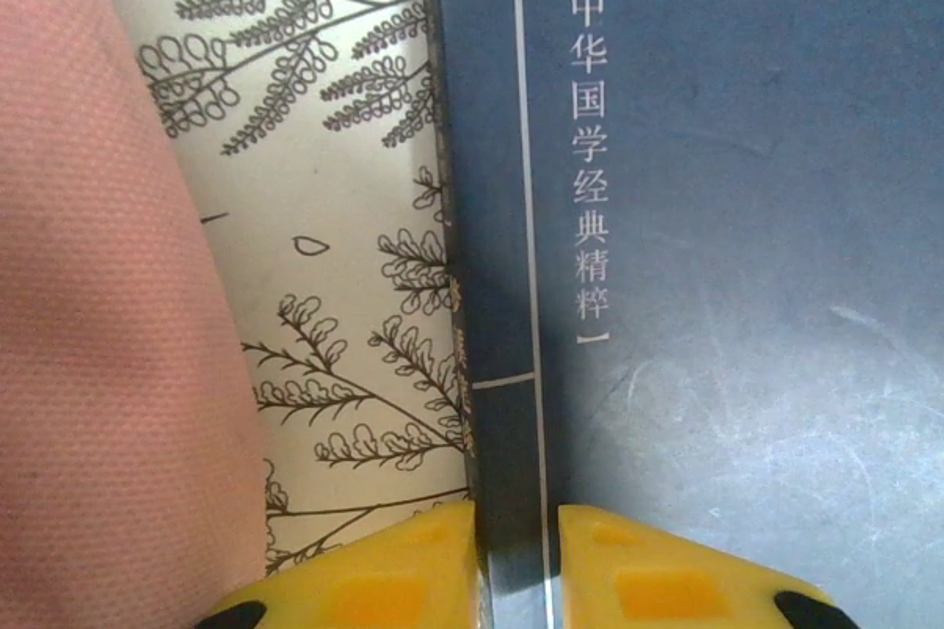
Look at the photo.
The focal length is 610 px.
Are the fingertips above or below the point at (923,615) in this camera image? Above.
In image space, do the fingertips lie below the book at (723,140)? Yes.
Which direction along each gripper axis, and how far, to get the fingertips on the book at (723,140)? Right 2.8 cm, up 5.6 cm and forward 1.6 cm.
